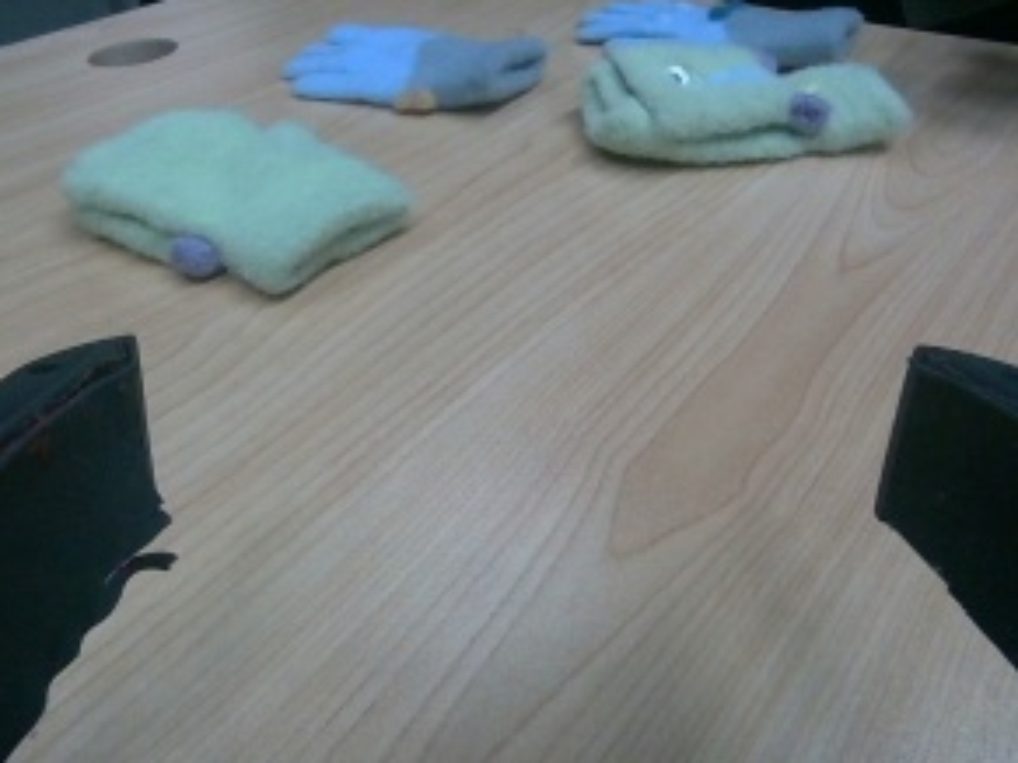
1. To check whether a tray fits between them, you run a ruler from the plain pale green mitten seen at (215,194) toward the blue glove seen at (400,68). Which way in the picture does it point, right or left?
Right
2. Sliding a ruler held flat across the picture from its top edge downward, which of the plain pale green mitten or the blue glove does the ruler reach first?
The blue glove
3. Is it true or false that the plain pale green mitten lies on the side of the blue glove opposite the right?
True
